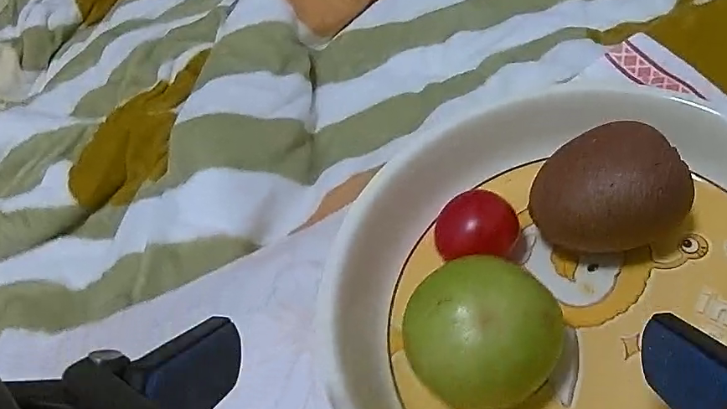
If a box is put right beside the brown kiwi at (610, 184) on its left-hand side in the picture, is it horizontally closer to the green fruit at (482, 333) than the brown kiwi at (610, 184) is?
yes

If the robot grabbed the brown kiwi at (610, 184) when it meant to grab the green fruit at (482, 333), did it err to the left or right?
right

